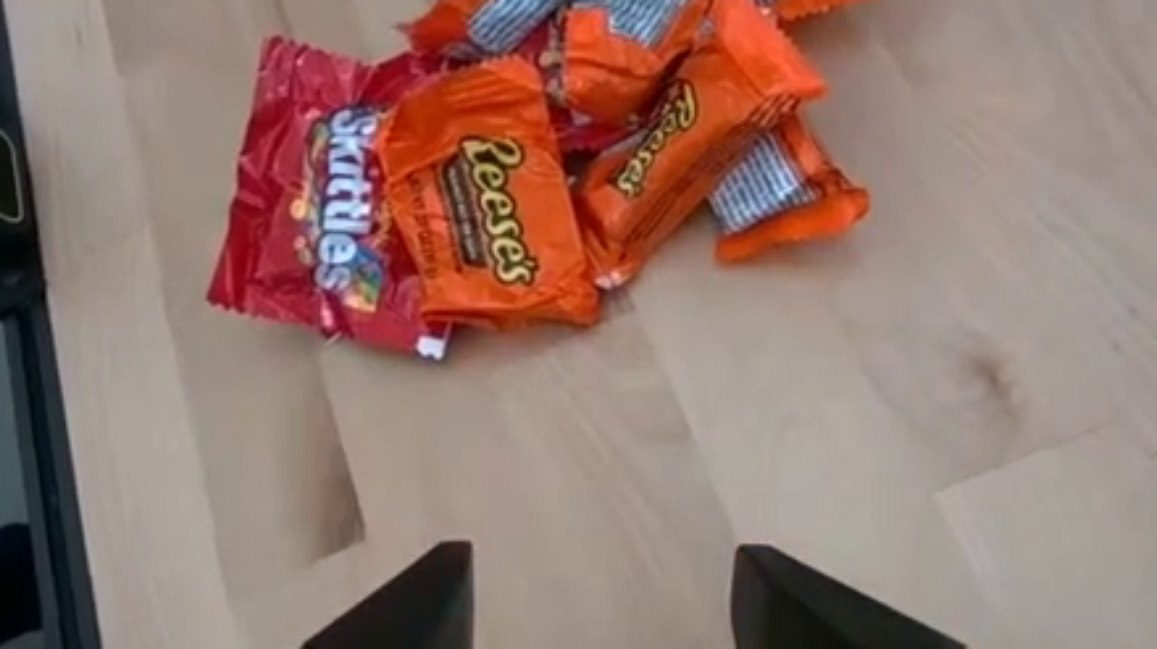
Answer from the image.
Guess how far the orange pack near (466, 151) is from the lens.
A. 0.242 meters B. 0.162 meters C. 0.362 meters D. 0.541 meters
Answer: A
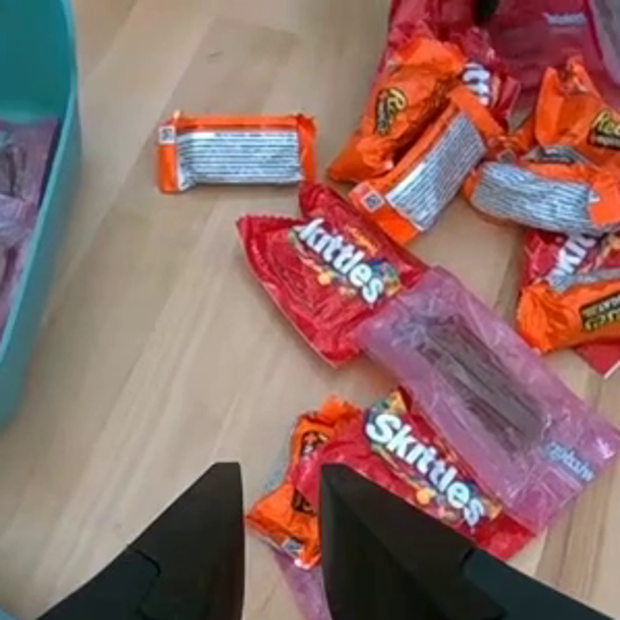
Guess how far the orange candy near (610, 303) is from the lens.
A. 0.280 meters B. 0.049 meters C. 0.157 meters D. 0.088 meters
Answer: A
